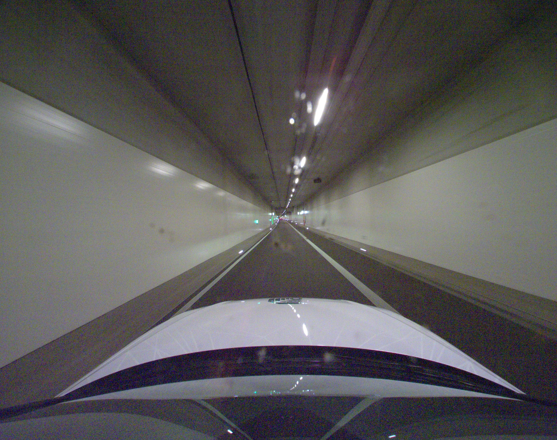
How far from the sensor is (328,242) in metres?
12.8

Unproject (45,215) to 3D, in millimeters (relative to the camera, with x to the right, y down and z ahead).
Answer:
(-2967, -40, 2605)

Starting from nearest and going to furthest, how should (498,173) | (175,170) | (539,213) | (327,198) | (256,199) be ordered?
(539,213), (498,173), (175,170), (327,198), (256,199)

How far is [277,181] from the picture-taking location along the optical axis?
18.9 meters

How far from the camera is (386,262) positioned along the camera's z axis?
6.90 m

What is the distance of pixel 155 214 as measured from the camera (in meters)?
4.88

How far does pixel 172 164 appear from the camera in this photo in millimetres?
5745

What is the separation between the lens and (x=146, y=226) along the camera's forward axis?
4510 mm

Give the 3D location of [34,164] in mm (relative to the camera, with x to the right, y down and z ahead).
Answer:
(-3002, -653, 2525)

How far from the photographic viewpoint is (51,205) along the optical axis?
8.85 ft

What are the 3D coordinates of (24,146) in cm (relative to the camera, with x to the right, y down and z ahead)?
(-301, -83, 243)

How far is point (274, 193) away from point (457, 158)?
2358 cm

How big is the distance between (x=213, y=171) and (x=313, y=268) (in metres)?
5.97

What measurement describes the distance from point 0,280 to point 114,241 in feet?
4.95

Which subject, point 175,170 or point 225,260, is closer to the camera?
point 175,170

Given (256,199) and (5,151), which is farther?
(256,199)

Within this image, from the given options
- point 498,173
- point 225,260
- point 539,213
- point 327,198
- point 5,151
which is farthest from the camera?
point 327,198

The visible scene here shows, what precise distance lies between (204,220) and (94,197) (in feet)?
14.7

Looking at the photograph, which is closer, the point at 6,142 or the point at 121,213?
the point at 6,142

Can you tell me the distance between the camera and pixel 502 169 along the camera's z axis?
4279mm

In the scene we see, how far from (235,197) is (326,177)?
347 inches

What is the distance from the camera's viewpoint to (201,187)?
760cm

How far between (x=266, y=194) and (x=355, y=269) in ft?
78.5
